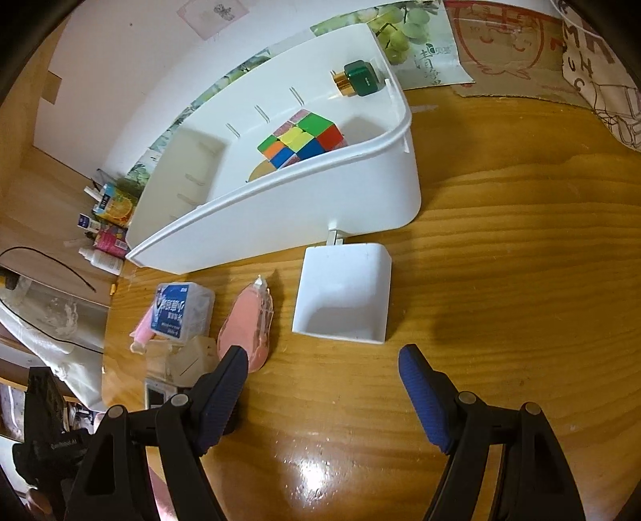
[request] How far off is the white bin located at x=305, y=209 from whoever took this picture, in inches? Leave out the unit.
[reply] 5.5
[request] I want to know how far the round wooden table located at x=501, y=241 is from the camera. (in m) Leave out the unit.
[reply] 0.131
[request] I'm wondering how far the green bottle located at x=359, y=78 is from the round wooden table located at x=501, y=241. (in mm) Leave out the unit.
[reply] 225
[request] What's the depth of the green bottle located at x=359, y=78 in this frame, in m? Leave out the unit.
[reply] 0.203
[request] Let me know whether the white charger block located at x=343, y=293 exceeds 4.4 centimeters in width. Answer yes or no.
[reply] Yes
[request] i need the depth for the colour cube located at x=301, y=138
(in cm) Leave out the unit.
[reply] 16.2
